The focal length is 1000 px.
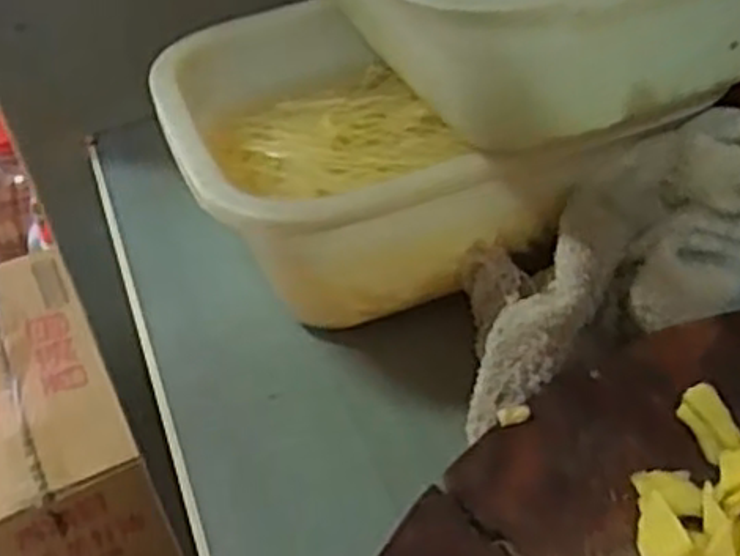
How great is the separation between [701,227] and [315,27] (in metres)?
0.276

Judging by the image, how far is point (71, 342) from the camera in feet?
3.688

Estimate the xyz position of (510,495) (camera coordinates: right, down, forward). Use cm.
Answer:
(5.5, 8.5, 39.3)

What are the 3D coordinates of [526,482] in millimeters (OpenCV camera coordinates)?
(62, 80, 397)

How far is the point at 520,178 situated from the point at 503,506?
0.542ft

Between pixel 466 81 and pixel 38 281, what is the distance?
87.6 cm

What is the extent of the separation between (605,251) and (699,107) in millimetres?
85

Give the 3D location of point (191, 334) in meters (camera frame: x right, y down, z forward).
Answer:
(-0.099, 0.031, 0.569)

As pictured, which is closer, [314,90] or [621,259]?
[621,259]

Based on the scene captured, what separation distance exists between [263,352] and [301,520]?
103 millimetres

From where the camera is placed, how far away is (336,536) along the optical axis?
45.9 centimetres

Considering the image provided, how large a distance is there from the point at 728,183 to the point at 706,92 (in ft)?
0.151

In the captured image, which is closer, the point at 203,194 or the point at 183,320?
the point at 203,194

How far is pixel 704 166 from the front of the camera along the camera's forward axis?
1.524 feet

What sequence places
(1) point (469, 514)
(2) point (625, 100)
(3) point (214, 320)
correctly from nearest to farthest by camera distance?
1. (1) point (469, 514)
2. (2) point (625, 100)
3. (3) point (214, 320)

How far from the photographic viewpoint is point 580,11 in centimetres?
41.1

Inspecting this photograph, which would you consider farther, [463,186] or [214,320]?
[214,320]

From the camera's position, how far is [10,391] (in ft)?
3.518

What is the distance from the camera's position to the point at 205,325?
1.871 ft

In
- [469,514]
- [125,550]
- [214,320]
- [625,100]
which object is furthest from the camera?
[125,550]

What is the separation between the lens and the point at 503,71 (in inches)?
17.45

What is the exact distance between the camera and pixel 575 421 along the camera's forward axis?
414 millimetres

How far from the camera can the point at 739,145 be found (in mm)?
464
